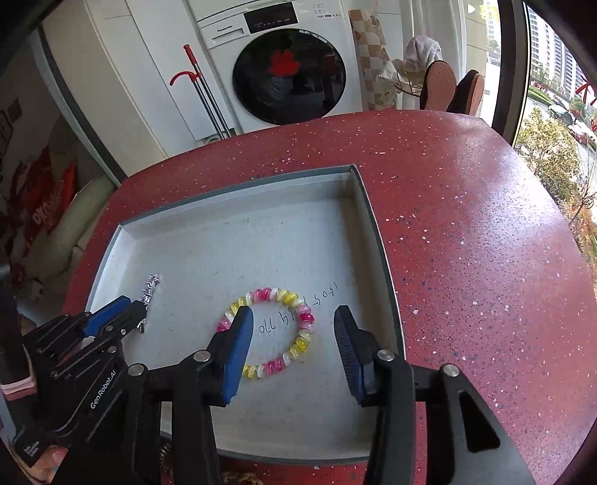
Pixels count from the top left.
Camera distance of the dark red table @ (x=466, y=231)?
161 millimeters.
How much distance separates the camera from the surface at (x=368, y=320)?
142 millimeters.
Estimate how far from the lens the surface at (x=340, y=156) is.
251 millimeters.
